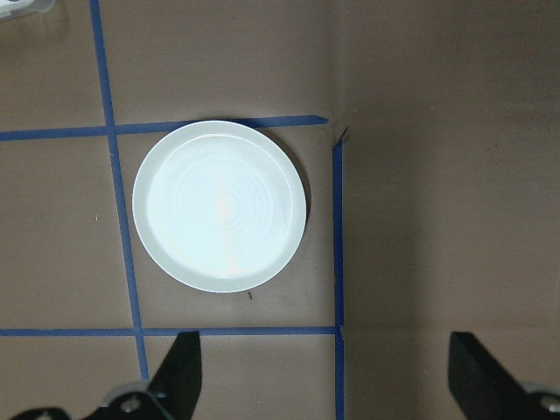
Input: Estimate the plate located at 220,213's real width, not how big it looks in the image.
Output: 18.4 cm
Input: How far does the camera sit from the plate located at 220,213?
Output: 43.5 cm
